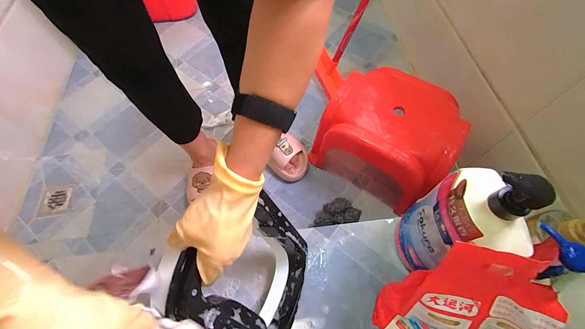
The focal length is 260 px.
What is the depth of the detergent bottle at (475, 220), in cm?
39.3
